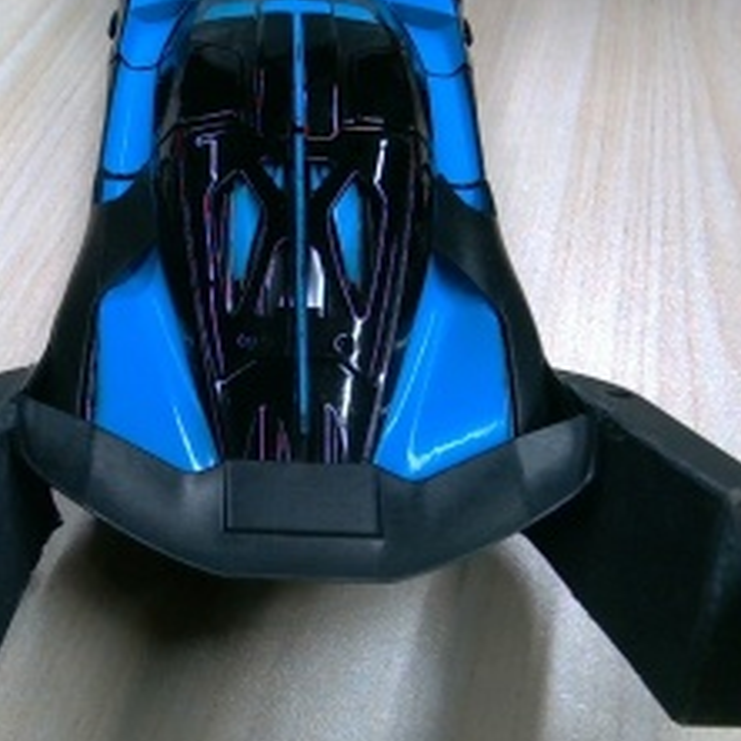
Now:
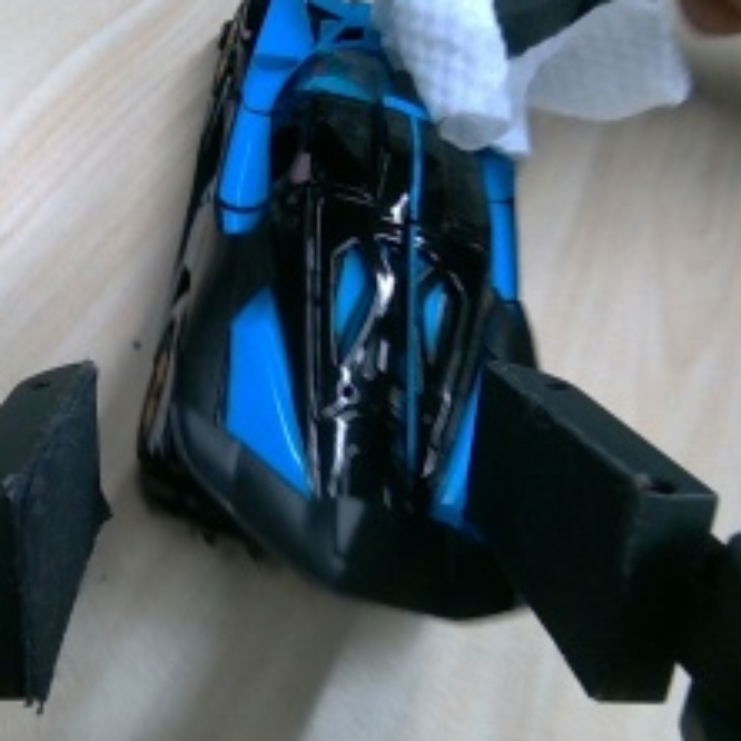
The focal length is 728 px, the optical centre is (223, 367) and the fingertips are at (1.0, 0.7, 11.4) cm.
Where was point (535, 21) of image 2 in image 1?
out of view
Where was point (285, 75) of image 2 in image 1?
[175, 19]
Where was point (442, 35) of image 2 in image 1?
out of view
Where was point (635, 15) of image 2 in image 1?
out of view
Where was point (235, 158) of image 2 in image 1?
[117, 124]
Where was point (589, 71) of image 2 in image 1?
out of view
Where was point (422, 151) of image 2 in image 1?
[305, 48]
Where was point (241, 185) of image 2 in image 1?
[125, 150]
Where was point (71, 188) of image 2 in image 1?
out of view
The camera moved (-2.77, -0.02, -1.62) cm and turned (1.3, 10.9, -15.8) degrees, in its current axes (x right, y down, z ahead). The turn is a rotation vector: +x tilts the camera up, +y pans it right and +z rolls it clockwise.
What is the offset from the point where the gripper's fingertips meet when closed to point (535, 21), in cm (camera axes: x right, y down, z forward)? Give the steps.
Match in image 1: out of view, so can't triangulate
Estimated depth ≈ 14.2 cm
Right of the camera = (x − centre x) × depth ÷ focal length = (535 − 223) × 14.2 ÷ 728 = 6.1 cm
Down from the camera = (y − centre y) × depth ÷ focal length = (21 − 367) × 14.2 ÷ 728 = -6.7 cm
Offset = (right, down, depth) − fingertips = (6.1, -6.7, 14.2) − (1.0, 0.7, 11.4) = (5.1, -7.4, 2.8) cm
If I closed now, would that point be between the fingertips? no
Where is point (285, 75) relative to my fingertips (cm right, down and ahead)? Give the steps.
Match in image 1: (175, 19)
Lens distortion: small
Corrected for the turn = (175, 19) rotated by (-1.3, -10.9, 15.8) degrees = (132, 14)
Parallax in x = 132 − 285 = -153 px
Pixels from centre = 132 − 223 = -91 px
Depth = (focal length × move right − pixels from centre × move ahead) ÷ parallax = (728 × (-2.77) − (-91) × (-1.62)) ÷ (-153) = (-2016.56 − 147.42) ÷ (-153) = -2163.98 ÷ (-153) = 14.1 cm
Right of the camera = (x − centre x) × depth ÷ focal length = (285 − 223) × 14.1 ÷ 728 = 1.2 cm
Down from the camera = (y − centre y) × depth ÷ focal length = (75 − 367) × 14.1 ÷ 728 = -5.7 cm
Offset = (right, down, depth) − fingertips = (1.2, -5.7, 14.1) − (1.0, 0.7, 11.4) = (0.2, -6.4, 2.7) cm
If I closed now, would that point be between the fingertips? no
